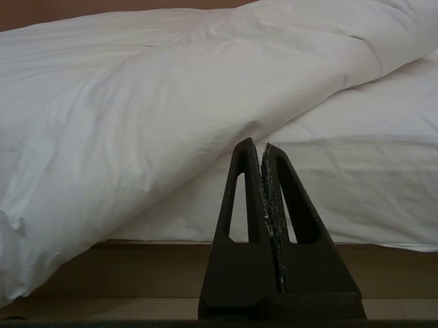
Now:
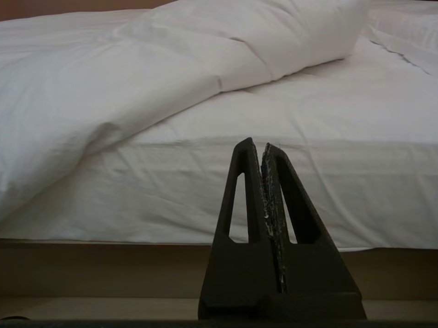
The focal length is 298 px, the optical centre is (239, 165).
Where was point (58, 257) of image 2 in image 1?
[158, 258]
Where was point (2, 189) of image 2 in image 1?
[146, 188]
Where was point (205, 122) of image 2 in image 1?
[338, 121]
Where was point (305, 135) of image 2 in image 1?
out of view
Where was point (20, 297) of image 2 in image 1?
[105, 299]
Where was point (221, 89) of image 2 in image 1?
[342, 88]
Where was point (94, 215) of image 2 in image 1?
[213, 215]
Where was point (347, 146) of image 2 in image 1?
out of view
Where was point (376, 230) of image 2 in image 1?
out of view
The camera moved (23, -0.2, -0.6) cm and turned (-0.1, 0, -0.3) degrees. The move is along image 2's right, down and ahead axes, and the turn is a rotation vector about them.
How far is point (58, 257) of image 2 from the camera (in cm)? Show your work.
In image 1: (158, 258)
Lens distortion: small
With the camera's turn undone = (158, 258) rotated by (0.1, 0, 0.3) degrees = (158, 257)
Disparity in x = 158 - 58 = 100 px
Pixels from centre = 158 - 239 = -81 px
Depth = (focal length * move right - pixels from centre * move ahead) / disparity = (298 * 23 - (-81) * (-0.6)) / 100 = (6854 - 48.6) / 100 = 6805.4 / 100 = 68.1 cm
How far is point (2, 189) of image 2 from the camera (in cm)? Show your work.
In image 1: (146, 188)
Lens distortion: small
With the camera's turn undone = (146, 188) rotated by (0.1, 0, 0.3) degrees = (146, 187)
Disparity in x = 146 - 2 = 144 px
Pixels from centre = 146 - 239 = -93 px
Depth = (focal length * move right - pixels from centre * move ahead) / disparity = (298 * 23 - (-93) * (-0.6)) / 144 = (6854 - 55.8) / 144 = 6798.2 / 144 = 47.2 cm
